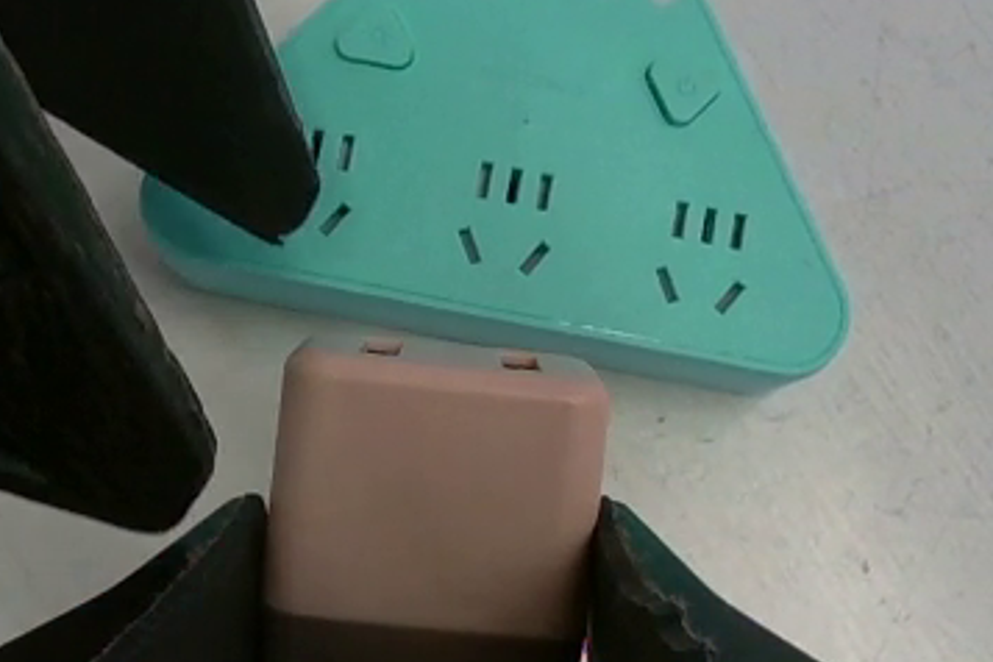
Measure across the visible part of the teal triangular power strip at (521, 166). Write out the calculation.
Real size ≈ 11.4 cm
Edges: (250, 297), (734, 64)
Size in pixels = √((734 - 250)² + (297 - 64)²) = 537 px
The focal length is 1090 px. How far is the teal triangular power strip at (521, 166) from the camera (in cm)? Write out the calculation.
Depth = focal length · real size / size in pixels = 1090 · 11.4 / 537 = 23.1 cm
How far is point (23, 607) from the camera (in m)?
0.227
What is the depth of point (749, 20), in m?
0.284
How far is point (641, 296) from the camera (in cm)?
22.6
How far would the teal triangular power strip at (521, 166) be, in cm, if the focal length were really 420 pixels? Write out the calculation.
Depth = focal length · real size / size in pixels = 420 · 11.4 / 537 = 8.9 cm
